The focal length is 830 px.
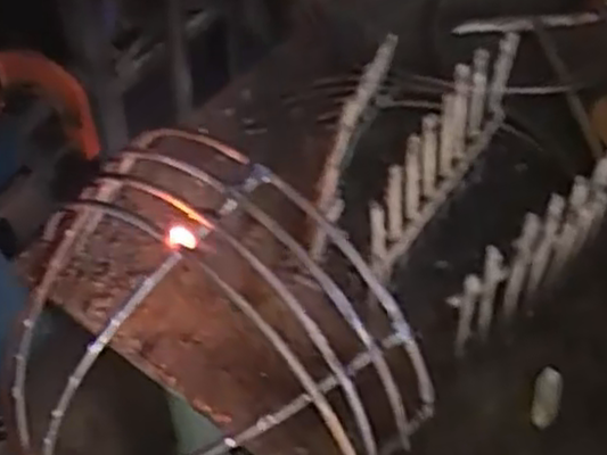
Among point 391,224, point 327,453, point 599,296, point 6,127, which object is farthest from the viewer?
point 6,127

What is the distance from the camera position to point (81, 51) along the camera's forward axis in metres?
1.573

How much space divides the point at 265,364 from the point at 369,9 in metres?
0.370

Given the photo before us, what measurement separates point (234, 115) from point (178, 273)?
0.533 ft

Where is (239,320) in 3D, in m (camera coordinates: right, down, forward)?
(-0.039, 0.057, 0.508)

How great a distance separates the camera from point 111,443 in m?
1.307

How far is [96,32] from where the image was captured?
1.599 m

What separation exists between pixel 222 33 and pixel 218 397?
1.390 m

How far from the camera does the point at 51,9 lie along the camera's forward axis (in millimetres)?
1569

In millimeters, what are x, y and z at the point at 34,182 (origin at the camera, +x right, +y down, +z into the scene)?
(-472, -79, 1441)

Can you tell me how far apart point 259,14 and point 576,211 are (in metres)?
1.361

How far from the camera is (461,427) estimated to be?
1.564 feet

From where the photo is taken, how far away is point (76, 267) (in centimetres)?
52.7

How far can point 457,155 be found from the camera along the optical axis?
0.534 meters

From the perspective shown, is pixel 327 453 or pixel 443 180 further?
pixel 443 180

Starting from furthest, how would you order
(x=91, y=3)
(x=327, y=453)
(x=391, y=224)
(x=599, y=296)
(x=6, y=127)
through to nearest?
(x=91, y=3) → (x=6, y=127) → (x=599, y=296) → (x=391, y=224) → (x=327, y=453)

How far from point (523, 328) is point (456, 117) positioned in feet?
0.453

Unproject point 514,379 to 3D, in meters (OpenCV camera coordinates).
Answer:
(0.126, 0.091, 0.497)

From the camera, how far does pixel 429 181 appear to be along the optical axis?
1.669 ft

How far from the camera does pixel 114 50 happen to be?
1538 millimetres

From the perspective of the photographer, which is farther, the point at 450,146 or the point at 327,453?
the point at 450,146

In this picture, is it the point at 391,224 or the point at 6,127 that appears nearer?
the point at 391,224

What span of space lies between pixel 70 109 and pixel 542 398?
1.071 meters
